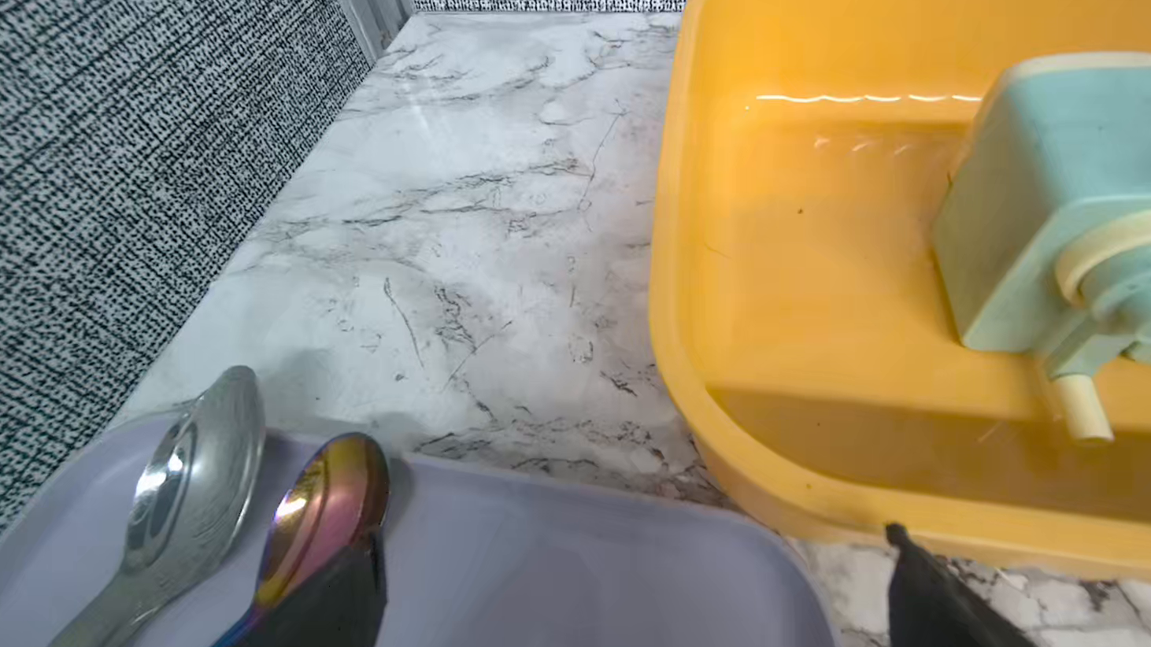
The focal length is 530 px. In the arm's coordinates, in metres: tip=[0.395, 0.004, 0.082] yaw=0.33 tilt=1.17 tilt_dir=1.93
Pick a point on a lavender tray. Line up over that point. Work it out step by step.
Lavender tray: at (583, 615)
Spot straight below the gripper: (636, 633)
Error right in the picture ≈ -0.015 m
Error up in the picture ≈ 0.004 m
Picture right, in the arm's axes = (cos(yaw), sin(yaw)) = (cos(0.33), sin(0.33)) = (0.946, 0.324)
Picture up, in the arm's axes = (-sin(yaw), cos(yaw)) = (-0.324, 0.946)
Move = error right * picture right + error up * picture up = -0.015 * (0.946, 0.324) + 0.004 * (-0.324, 0.946) = (-0.015, -0.001) m
Goal = tip + move = (0.395, 0.004) + (-0.015, -0.001) = (0.380, 0.003) m
Distance to move = sqrt((-0.015)^2 + (-0.001)^2) = 0.015 m
Already lined up (within 0.02 m)? 0.015 < 0.02, so yes
